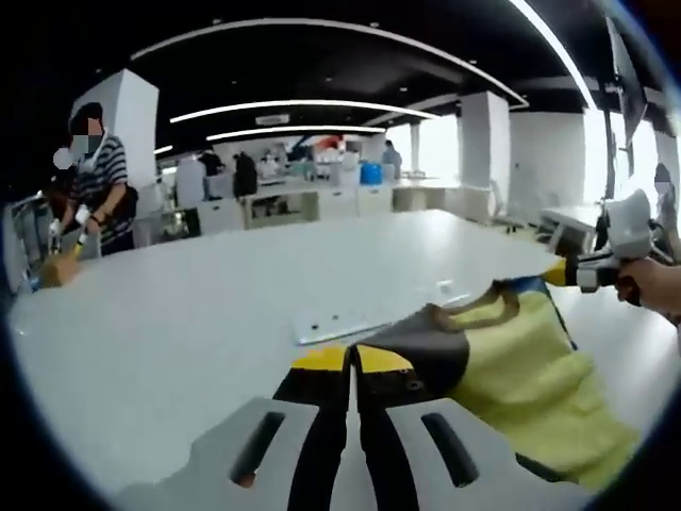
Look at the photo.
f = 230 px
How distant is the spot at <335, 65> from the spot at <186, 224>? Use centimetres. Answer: 314
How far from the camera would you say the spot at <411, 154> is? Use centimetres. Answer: 536
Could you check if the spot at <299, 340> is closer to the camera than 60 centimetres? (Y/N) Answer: Y.
